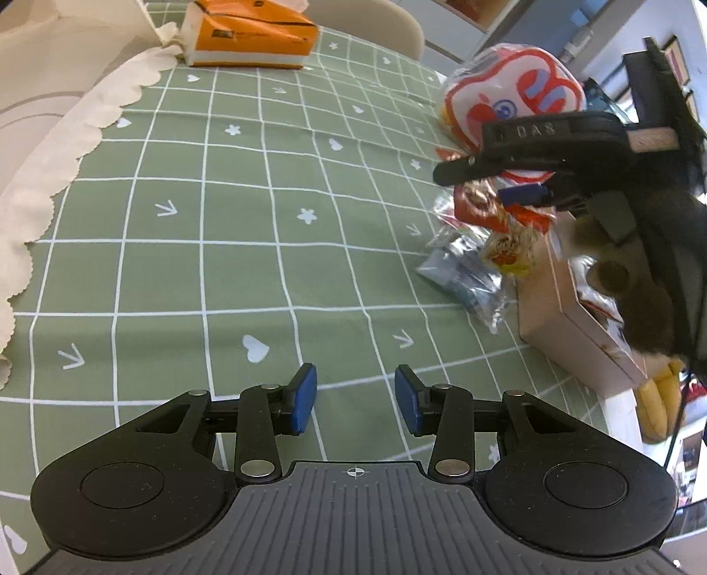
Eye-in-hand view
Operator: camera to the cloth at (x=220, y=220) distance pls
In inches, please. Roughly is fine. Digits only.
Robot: 8
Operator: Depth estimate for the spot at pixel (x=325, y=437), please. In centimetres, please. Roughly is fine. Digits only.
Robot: 16
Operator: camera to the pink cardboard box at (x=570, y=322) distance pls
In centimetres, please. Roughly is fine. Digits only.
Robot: 25
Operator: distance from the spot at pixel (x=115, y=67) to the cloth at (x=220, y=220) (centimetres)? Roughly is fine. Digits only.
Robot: 27
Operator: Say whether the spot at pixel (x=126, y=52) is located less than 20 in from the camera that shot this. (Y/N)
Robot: Y.
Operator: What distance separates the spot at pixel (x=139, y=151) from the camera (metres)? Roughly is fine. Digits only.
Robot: 0.19
